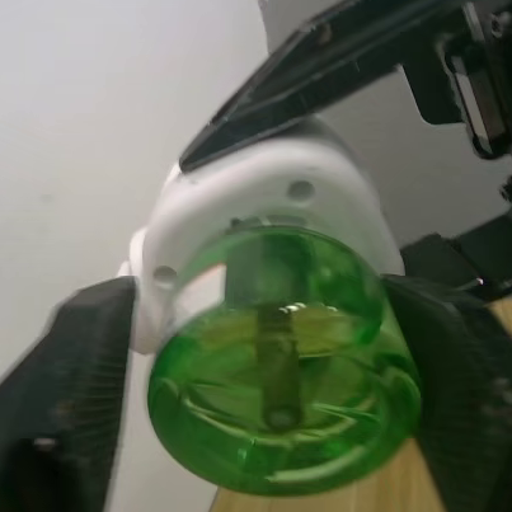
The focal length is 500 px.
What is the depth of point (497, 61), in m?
0.11
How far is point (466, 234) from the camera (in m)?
0.14
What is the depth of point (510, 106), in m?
0.12
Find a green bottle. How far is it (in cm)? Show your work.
Pixel: (286, 385)
Opposite edges: (256, 493), (329, 239)
Size in the image = √((329 − 256)² + (493 − 239)²) = 264 px
Real size ≈ 4.6 cm
Depth = focal length × real size ÷ size in the image = 500 × 4.6 ÷ 264 = 8.7 cm
